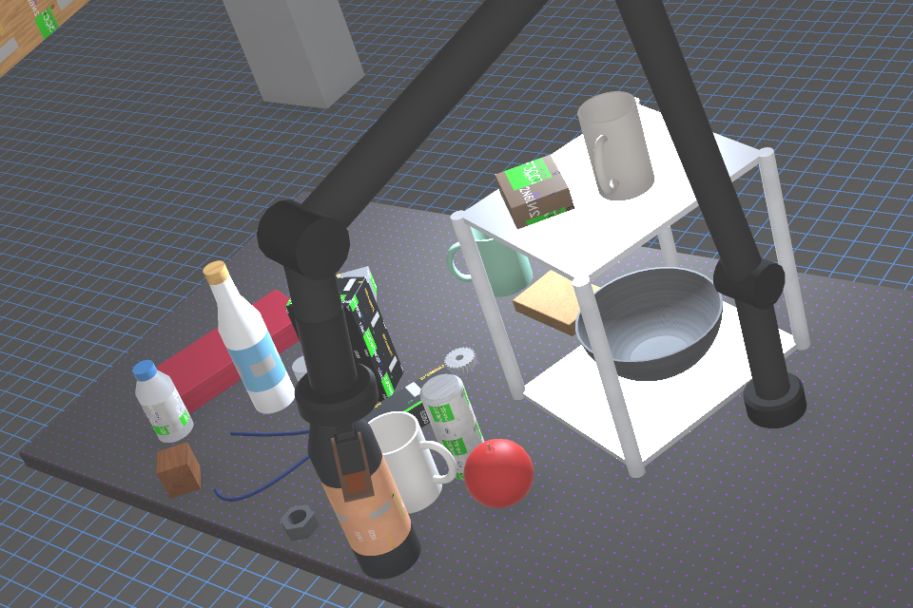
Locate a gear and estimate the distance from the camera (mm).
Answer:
[460,361], 2026 mm

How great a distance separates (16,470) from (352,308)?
1861 mm

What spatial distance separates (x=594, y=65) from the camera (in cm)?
428.5

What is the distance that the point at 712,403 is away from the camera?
182.7 centimetres

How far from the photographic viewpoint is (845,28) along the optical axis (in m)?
4.050

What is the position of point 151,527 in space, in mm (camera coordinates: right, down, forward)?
(-648, 476, 3220)

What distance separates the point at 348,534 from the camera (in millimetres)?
1732

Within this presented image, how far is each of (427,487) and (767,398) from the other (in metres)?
0.417

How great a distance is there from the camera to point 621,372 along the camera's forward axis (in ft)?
6.054

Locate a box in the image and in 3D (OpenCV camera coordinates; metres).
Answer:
(551, 302), at (0.129, -0.002, 2.059)

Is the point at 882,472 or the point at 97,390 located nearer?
the point at 882,472

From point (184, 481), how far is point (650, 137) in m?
0.748

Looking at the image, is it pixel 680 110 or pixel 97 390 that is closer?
pixel 680 110

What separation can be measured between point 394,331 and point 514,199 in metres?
0.473

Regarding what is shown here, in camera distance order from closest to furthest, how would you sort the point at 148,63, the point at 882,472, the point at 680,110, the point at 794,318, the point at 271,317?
the point at 680,110
the point at 882,472
the point at 794,318
the point at 271,317
the point at 148,63

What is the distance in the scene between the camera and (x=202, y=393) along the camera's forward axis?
212.8cm

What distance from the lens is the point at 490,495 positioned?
175.7cm

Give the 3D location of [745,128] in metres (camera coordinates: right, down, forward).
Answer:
(0.724, -0.440, 3.800)

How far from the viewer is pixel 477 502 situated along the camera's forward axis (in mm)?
1819
